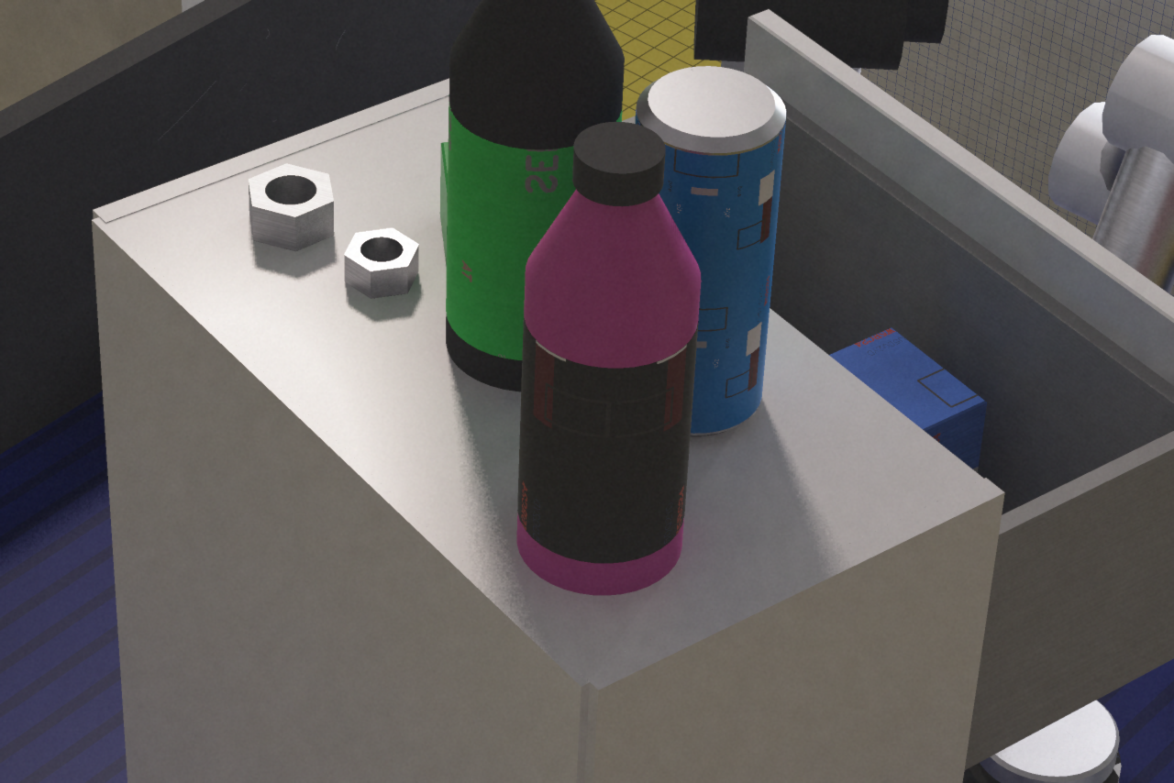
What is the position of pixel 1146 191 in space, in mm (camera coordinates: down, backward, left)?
(-102, -1755, -284)

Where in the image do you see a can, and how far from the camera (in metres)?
[723,223], 1.217 metres

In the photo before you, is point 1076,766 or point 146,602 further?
point 1076,766

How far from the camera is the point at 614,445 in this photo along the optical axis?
116.9 centimetres

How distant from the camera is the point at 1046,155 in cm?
249.6

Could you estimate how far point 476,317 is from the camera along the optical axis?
128.6 centimetres

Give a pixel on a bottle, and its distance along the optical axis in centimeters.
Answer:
(607,374), 115.0 centimeters

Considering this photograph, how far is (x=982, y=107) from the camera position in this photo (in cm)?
251.5

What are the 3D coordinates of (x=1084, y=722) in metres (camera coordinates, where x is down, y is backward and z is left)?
(0.167, -1.751, -0.252)

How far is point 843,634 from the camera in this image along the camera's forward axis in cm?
124.7

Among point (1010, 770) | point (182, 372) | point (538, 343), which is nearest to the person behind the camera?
point (538, 343)

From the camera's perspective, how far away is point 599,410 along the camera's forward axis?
3.804 feet

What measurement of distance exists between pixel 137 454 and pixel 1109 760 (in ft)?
1.86

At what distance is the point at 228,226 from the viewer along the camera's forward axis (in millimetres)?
1375

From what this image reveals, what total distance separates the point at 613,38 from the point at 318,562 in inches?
9.19

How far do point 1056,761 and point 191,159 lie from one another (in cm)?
66.8

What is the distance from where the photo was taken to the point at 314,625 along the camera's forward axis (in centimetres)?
133.8

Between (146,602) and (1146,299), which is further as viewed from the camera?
(146,602)
